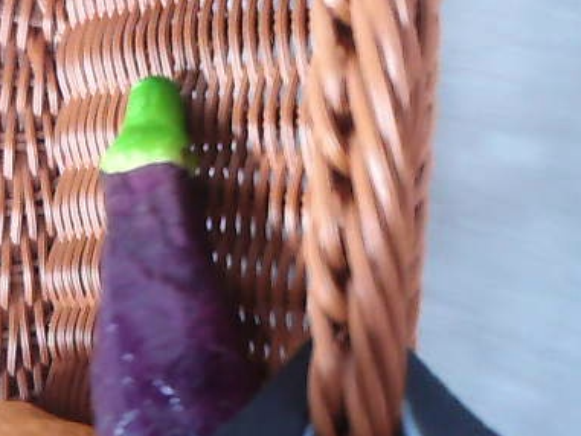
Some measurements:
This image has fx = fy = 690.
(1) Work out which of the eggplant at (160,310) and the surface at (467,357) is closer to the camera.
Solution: eggplant at (160,310)
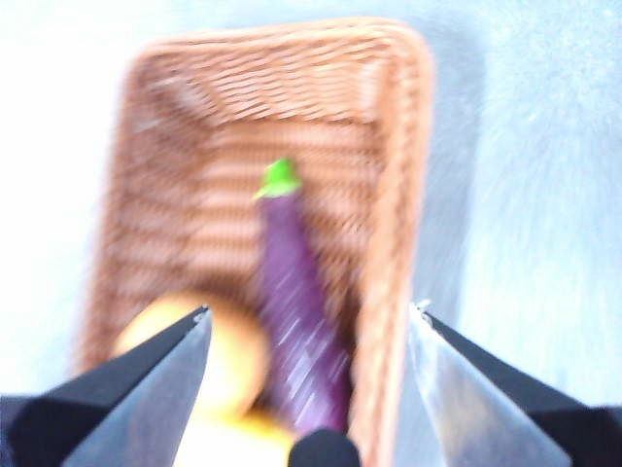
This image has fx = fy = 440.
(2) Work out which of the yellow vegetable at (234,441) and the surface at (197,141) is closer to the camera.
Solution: yellow vegetable at (234,441)
